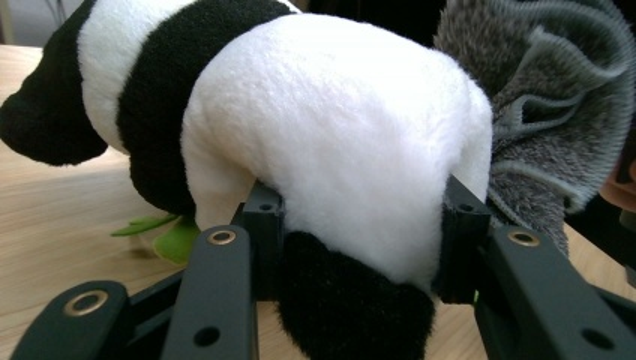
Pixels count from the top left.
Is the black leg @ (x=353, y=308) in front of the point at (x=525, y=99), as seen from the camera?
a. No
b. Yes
b.
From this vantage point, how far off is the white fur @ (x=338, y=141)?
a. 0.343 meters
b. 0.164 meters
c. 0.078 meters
c.
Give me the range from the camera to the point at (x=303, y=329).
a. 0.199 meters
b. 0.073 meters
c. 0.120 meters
b.
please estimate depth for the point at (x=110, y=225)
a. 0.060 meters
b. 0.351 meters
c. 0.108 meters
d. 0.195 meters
d.
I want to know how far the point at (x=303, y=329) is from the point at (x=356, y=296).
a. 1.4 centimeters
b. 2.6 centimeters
a.
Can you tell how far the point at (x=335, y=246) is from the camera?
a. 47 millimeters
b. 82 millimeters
b.
